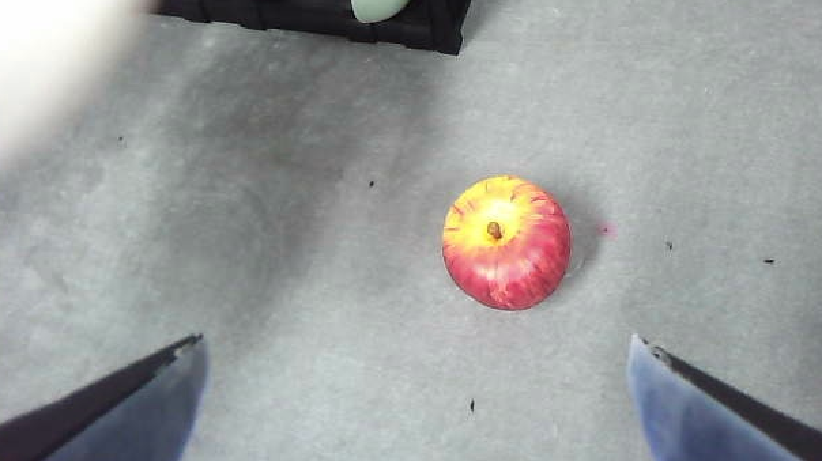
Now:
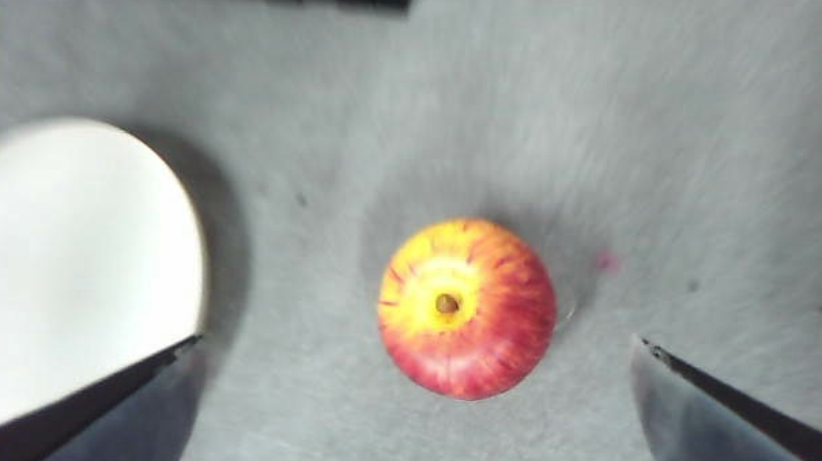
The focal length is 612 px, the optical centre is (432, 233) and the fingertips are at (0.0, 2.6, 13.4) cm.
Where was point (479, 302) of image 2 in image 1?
[519, 225]
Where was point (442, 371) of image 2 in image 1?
[491, 273]
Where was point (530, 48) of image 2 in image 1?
[551, 79]
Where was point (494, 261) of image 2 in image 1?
[530, 198]
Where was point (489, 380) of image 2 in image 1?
[525, 279]
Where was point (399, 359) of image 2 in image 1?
[457, 269]
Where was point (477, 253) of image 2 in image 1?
[518, 193]
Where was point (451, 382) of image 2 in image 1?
[497, 280]
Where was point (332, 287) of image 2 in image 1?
[393, 246]
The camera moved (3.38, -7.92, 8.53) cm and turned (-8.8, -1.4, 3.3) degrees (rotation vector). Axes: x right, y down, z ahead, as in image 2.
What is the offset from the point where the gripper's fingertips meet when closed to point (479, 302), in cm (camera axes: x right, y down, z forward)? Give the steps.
In image 1: (519, 225)
Lens distortion: small
With the camera's turn undone = (519, 225) rotated by (8.8, 1.4, -3.3) degrees = (532, 124)
Parallax in y = 124 − 302 = -178 px
Pixels from centre = 124 − 233 = -109 px
Depth = (focal length × move down − pixels from centre × move ahead) / parallax = (612 × (-7.92) − (-109) × 8.53) / (-178) = (-4847.04 − (-929.77)) / (-178) = -3917.27 / (-178) = 22.0 cm
Right of the camera = (x − centre x) × depth / focal length = (479 − 432) × 22.0 / 612 = 1.7 cm
Down from the camera = (y − centre y) × depth / focal length = (302 − 233) × 22.0 / 612 = 2.5 cm
From the fingertips = (right, down, depth) − fingertips = (1.7, 2.5, 22.0) − (0.0, 2.6, 13.4) = (1.7, -0.1, 8.6) cm
If I closed now, would that point be between the fingertips? no
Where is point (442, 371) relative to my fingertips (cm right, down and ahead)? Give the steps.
In image 1: (491, 273)
Lens distortion: small
With the camera's turn undone = (491, 273) rotated by (8.8, 1.4, -3.3) degrees = (506, 175)
Parallax in y = 175 − 371 = -196 px
Pixels from centre = 175 − 233 = -58 px
Depth = (focal length × move down − pixels from centre × move ahead) / parallax = (612 × (-7.92) − (-58) × 8.53) / (-196) = (-4847.04 − (-494.74)) / (-196) = -4352.3 / (-196) = 22.2 cm
Right of the camera = (x − centre x) × depth / focal length = (442 − 432) × 22.2 / 612 = 0.4 cm
Down from the camera = (y − centre y) × depth / focal length = (371 − 233) × 22.2 / 612 = 5.0 cm
From the fingertips = (right, down, depth) − fingertips = (0.4, 5.0, 22.2) − (0.0, 2.6, 13.4) = (0.4, 2.4, 8.8) cm
If I closed now, would that point be between the fingertips? no
